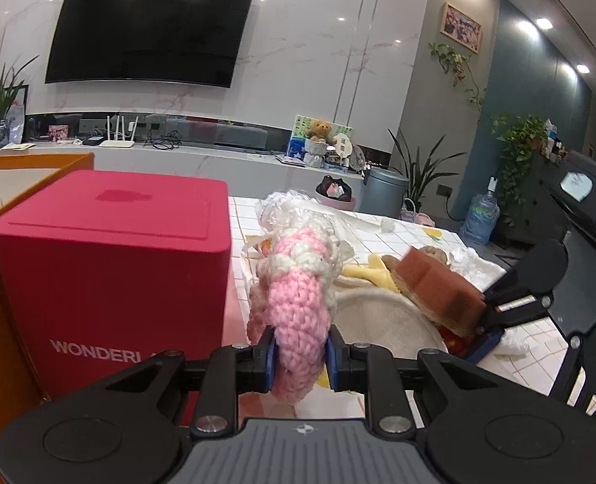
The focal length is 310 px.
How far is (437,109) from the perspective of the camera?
2.121 m

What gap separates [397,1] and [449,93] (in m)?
0.841

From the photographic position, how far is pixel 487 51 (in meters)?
1.978

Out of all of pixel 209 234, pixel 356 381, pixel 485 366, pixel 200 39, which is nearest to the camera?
pixel 356 381

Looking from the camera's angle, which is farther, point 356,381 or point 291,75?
point 291,75

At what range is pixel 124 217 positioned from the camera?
133mm

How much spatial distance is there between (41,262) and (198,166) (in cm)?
163.0

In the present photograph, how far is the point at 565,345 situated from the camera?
12.79 inches

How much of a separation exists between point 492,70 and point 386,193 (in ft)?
5.653

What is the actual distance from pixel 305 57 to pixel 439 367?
2.028 metres

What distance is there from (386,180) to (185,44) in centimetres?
139.6

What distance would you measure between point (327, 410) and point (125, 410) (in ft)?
0.565

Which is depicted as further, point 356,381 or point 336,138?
point 336,138

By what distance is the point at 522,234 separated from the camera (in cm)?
260.6

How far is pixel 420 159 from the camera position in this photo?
224.5 centimetres

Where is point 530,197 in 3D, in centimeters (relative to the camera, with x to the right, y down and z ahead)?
(224.7, -46.6, 243.7)

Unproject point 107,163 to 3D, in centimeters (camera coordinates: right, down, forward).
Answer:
(-103.7, -44.1, 145.5)

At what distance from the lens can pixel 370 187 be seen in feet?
5.900

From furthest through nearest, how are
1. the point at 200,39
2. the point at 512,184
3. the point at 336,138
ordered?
the point at 512,184 > the point at 336,138 > the point at 200,39

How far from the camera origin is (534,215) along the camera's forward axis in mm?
2551

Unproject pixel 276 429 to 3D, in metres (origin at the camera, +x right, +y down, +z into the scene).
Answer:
(-0.005, 0.040, 0.059)

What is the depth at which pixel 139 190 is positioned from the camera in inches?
6.77
